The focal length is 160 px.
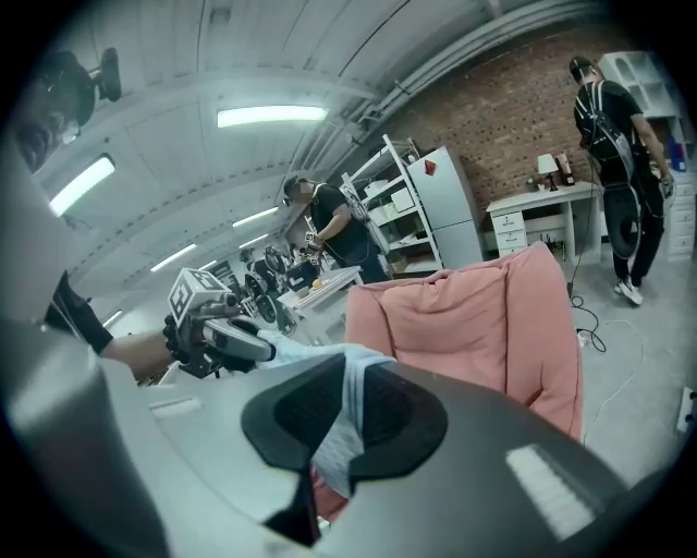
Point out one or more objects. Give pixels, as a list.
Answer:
- fabric (343, 420)

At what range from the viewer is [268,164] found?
7.962ft

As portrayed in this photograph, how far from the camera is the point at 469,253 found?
1.698 metres

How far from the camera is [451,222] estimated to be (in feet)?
5.537

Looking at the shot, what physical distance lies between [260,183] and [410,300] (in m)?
3.754

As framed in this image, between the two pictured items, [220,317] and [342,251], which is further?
[342,251]

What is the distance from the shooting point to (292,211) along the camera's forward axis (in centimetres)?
466.8

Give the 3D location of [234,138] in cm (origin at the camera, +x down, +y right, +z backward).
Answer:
(-172.8, -152.9, -147.7)

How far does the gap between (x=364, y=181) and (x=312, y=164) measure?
3.708ft

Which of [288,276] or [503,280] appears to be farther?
[288,276]

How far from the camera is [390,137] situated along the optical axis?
6.989 ft

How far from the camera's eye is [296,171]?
283.4 cm

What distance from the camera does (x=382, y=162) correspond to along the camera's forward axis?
2126 millimetres

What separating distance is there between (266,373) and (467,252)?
218.1cm

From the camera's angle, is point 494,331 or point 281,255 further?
point 281,255

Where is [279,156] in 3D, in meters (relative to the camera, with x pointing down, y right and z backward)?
(-2.035, -1.290, -2.367)

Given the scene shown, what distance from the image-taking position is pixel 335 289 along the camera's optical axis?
122.2 cm

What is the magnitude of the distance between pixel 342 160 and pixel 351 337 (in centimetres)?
346.5
